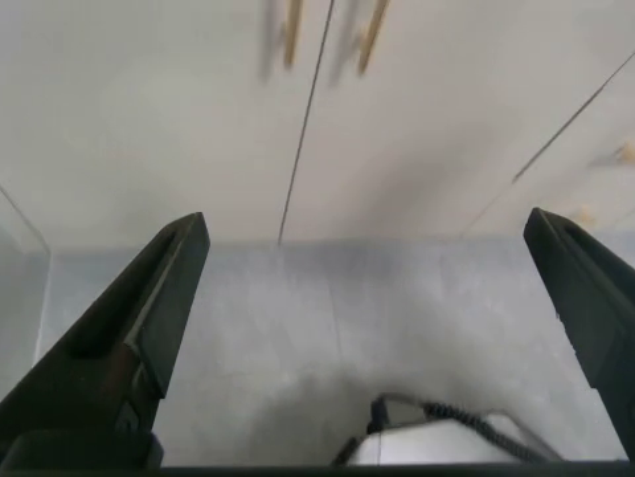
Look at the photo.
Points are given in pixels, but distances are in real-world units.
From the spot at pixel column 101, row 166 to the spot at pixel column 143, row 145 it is 2.7 in.
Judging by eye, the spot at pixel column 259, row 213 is 28.1 in from the camera.
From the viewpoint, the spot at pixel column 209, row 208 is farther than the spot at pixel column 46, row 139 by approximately 7.0 in.
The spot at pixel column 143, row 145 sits 20.8 in from the camera.
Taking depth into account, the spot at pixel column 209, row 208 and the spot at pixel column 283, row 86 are 10.3 in apart.
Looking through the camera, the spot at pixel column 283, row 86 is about 19.0 in away.
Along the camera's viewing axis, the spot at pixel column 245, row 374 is 30.9 in out.
